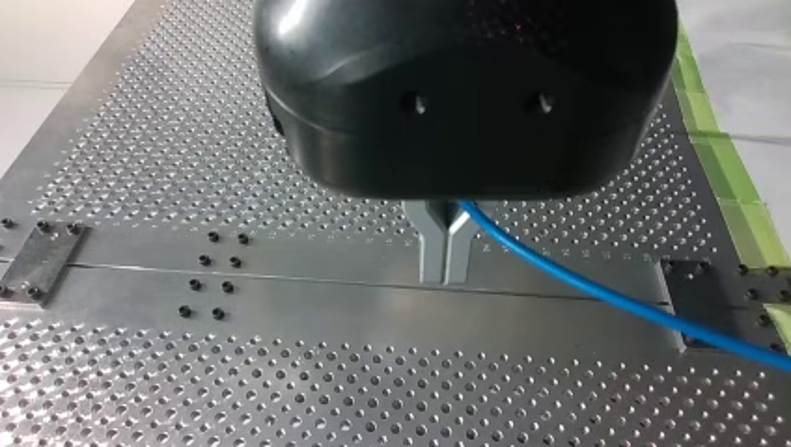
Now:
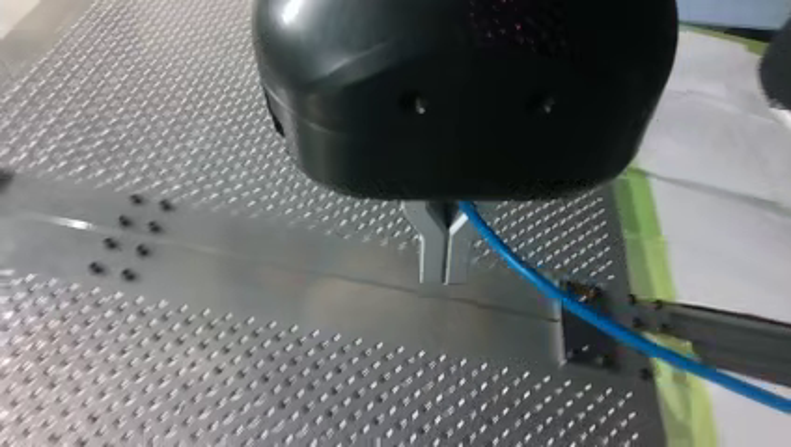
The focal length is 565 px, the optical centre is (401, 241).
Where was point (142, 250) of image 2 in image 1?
[228, 287]
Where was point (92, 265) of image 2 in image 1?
[181, 309]
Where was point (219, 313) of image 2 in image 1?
[313, 341]
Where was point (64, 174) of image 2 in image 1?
[139, 221]
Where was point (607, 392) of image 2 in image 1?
[736, 375]
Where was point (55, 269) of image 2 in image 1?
[146, 318]
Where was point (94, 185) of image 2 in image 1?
[170, 228]
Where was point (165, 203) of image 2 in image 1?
[243, 237]
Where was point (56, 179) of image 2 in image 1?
[133, 228]
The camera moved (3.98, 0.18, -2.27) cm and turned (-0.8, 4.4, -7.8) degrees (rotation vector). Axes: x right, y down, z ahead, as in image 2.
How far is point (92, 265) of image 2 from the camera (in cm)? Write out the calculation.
Match in image 1: (181, 309)
Lens distortion: small
Without the rotation = (181, 309) rotated by (0.8, -4.4, 7.8) degrees = (123, 269)
Parallax in x = 123 - 92 = 31 px
Pixels from centre = 123 - 401 = -278 px
Depth = (focal length × move right - pixels from centre × move ahead) / parallax = (565 × 3.98 - (-278) × (-2.27)) / 31 = (2248.7 - 631.06) / 31 = 1617.64 / 31 = 52.2 cm
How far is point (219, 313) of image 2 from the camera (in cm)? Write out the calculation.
Match in image 1: (313, 341)
Lens distortion: small
Without the rotation = (313, 341) rotated by (0.8, -4.4, 7.8) degrees = (256, 318)
Parallax in x = 256 - 219 = 37 px
Pixels from centre = 256 - 401 = -145 px
Depth = (focal length × move right - pixels from centre × move ahead) / parallax = (565 × 3.98 - (-145) × (-2.27)) / 37 = (2248.7 - 329.15) / 37 = 1919.55 / 37 = 51.9 cm
